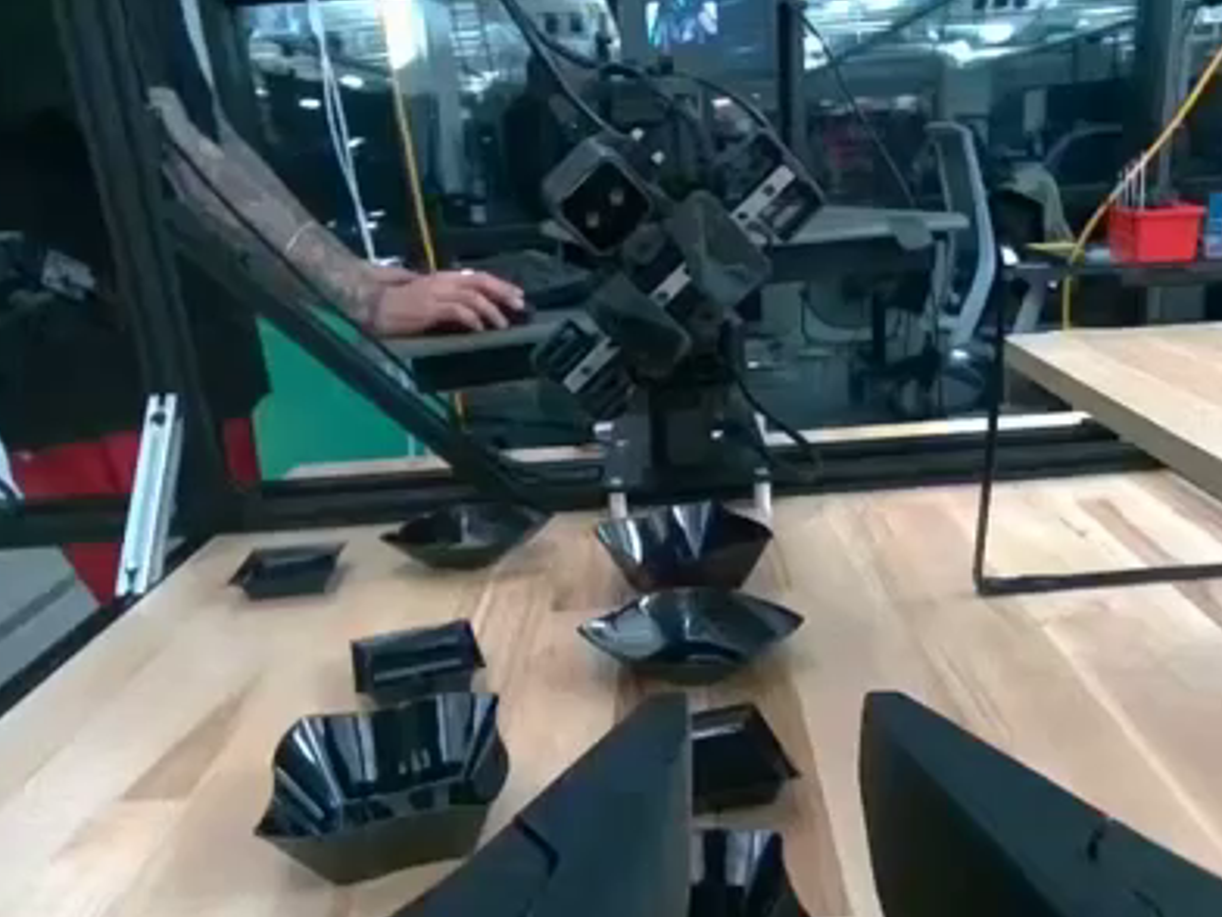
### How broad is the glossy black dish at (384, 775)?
8.6 cm.

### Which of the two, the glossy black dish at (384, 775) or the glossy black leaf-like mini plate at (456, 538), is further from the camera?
The glossy black leaf-like mini plate.

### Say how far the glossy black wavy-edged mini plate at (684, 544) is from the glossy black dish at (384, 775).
24.1 cm.

